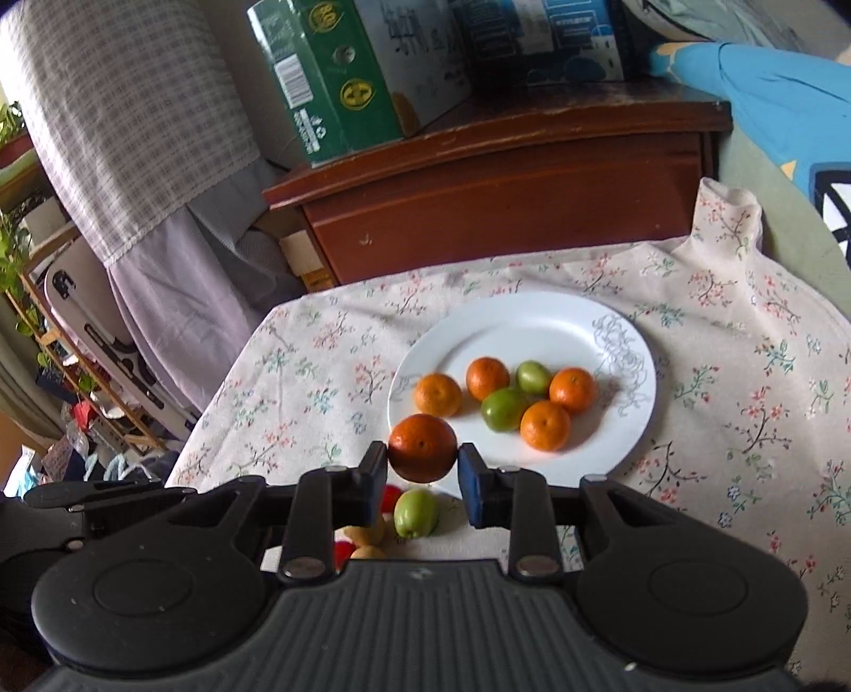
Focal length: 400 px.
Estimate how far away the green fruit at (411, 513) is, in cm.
24.0
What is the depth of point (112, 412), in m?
0.822
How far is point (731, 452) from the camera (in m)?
0.190
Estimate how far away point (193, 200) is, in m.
0.517
